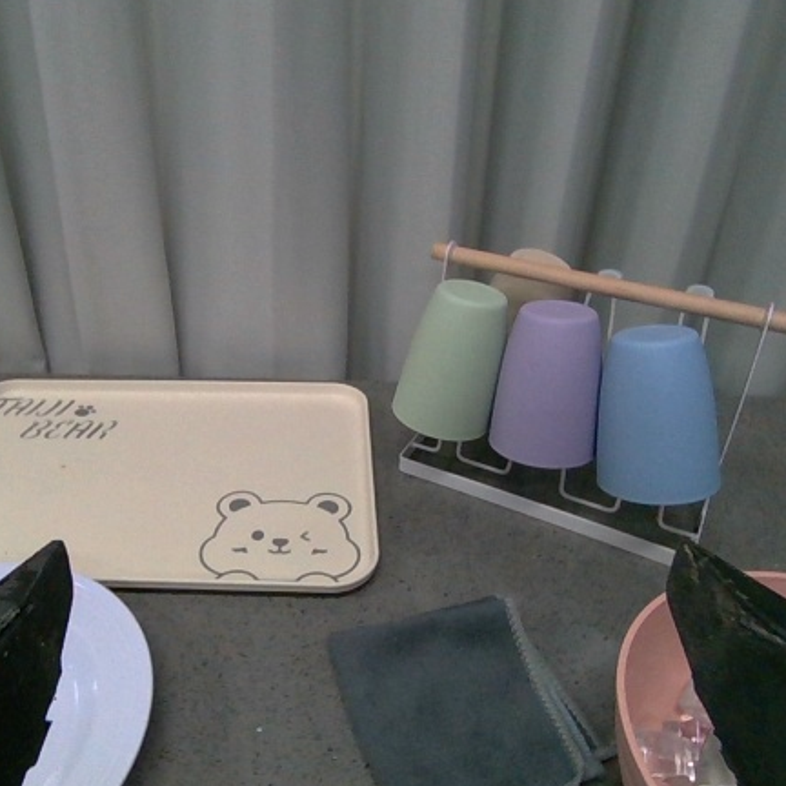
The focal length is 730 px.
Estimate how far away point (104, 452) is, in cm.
64.4
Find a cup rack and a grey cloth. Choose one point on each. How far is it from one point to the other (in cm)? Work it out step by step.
Cup rack: at (563, 497), depth ≈ 56.6 cm
Grey cloth: at (470, 734), depth ≈ 39.2 cm
Difference across the image ≈ 15.5 cm
Depth difference = 56.6 − 39.2 = 17.4 cm
Total distance = √(difference across the image² + depth difference²) = √(15.5² + 17.4²) = 23.3 cm
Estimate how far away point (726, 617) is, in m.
0.087
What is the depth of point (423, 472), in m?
0.607
